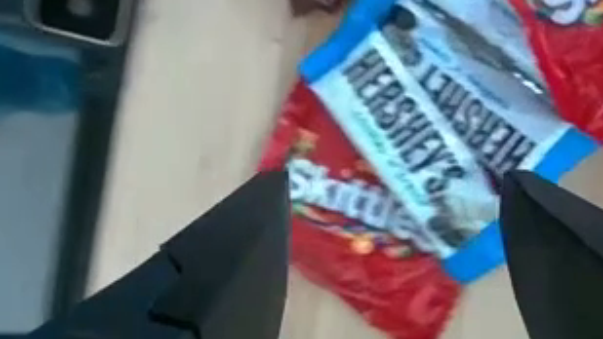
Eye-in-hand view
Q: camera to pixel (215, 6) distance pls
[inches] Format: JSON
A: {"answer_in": 9.7}
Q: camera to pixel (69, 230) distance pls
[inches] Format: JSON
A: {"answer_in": 10.8}
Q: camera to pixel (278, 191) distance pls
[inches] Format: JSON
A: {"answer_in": 3.8}
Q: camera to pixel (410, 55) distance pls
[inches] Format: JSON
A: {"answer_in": 8.0}
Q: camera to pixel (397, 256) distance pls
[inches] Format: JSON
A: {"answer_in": 8.4}
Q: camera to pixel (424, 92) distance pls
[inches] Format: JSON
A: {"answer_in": 7.9}
